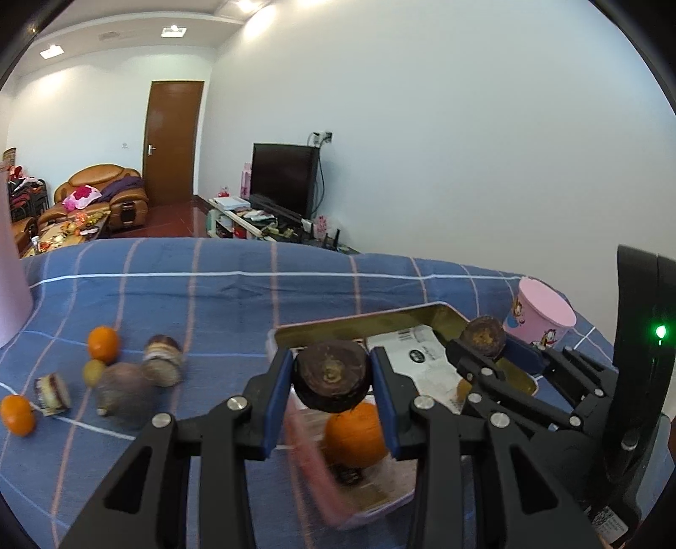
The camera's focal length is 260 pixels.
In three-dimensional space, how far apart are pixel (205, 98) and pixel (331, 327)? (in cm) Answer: Just about 454.0 cm.
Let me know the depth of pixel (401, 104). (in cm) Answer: Around 101.7 cm.
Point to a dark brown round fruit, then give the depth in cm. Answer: (332, 375), 10.7 cm
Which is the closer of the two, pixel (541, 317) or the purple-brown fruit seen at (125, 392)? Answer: That's the purple-brown fruit seen at (125, 392).
